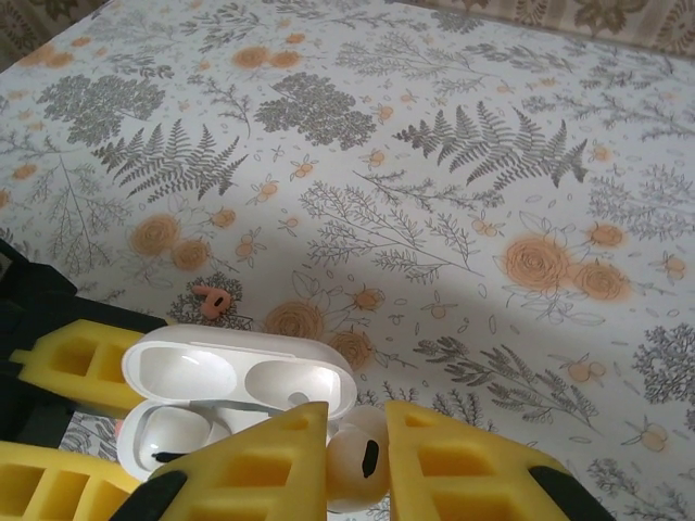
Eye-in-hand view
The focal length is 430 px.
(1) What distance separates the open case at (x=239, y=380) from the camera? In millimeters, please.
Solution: 109
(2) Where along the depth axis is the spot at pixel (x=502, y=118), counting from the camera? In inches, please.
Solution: 14.6
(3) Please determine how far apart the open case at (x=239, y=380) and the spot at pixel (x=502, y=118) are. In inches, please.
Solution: 13.6
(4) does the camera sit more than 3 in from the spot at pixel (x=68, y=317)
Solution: yep
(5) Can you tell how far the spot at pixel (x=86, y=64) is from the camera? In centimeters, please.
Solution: 49.2
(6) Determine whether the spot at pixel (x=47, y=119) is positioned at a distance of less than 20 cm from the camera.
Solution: nope
